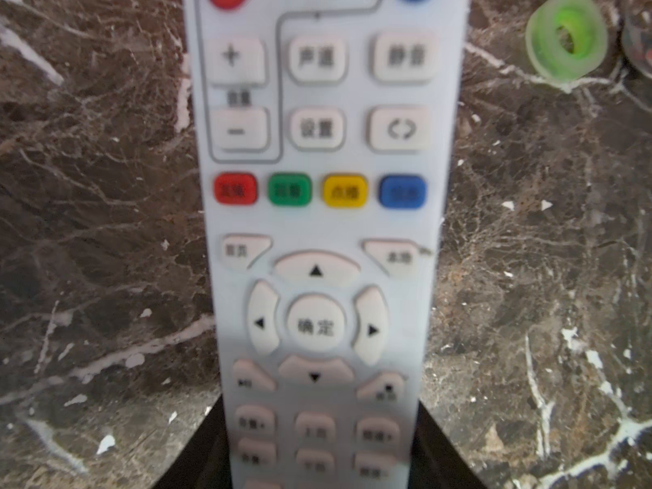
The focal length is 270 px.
- the point at 387,35 distance from lens: 4.4 centimetres
- which farther the point at 47,418 or the point at 520,108: The point at 520,108
- which farther the point at 116,233 or the point at 506,136: The point at 506,136
